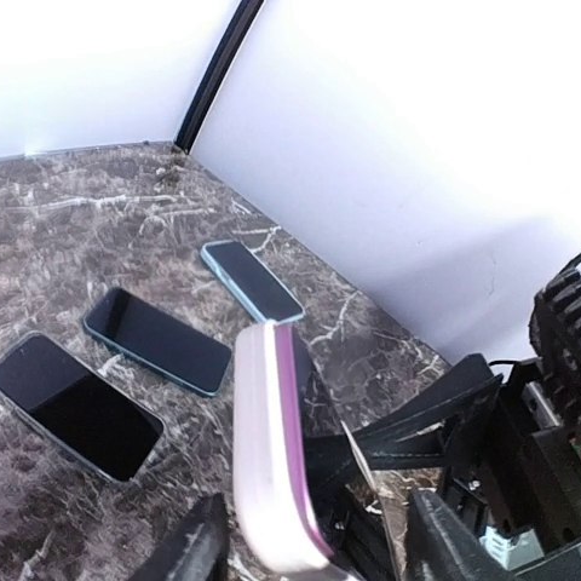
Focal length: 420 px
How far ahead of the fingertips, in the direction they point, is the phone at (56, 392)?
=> 16.2 cm
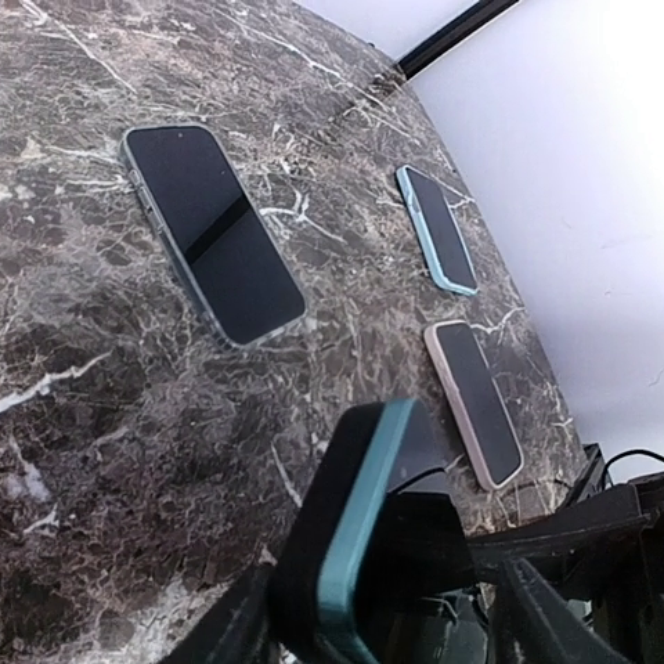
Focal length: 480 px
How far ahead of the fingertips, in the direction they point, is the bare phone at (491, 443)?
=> 25.7 cm
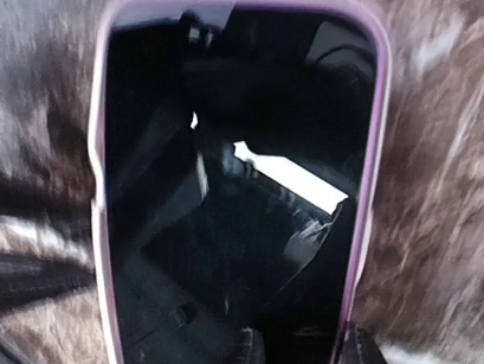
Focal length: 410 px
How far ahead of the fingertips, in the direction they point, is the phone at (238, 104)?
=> 3.2 cm
